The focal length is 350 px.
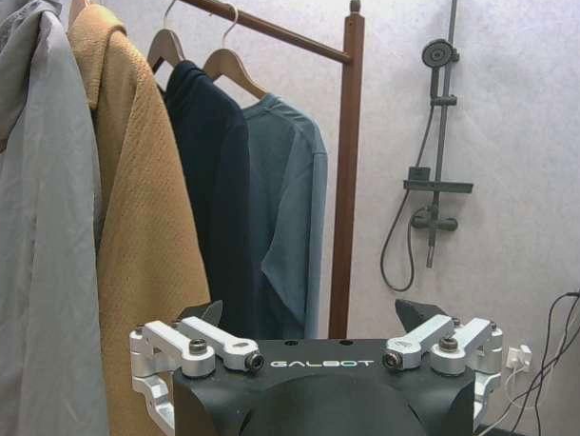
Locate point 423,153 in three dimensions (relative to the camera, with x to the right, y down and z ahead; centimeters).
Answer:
(57.5, -27.7, 148.8)

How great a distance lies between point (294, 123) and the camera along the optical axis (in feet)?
1.949

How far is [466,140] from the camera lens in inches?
56.29

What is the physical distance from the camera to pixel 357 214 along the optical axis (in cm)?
161.0

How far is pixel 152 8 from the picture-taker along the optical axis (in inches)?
72.75

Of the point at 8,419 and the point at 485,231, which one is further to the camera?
the point at 485,231

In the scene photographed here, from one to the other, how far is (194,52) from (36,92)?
5.277ft

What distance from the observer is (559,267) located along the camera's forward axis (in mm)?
1350

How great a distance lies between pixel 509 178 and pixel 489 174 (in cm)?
7.2

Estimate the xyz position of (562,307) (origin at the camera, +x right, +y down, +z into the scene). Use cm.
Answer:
(104.8, 34.2, 134.3)

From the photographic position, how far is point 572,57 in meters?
1.285

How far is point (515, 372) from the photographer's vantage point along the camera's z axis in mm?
1419

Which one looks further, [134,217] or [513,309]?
[513,309]

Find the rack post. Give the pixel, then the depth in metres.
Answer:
[346,169], 0.887 metres

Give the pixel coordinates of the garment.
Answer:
(291,211)

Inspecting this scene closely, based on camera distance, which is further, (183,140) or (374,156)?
(374,156)

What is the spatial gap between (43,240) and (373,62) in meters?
1.510

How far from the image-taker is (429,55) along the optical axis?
1.302 m

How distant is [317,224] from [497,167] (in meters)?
1.158
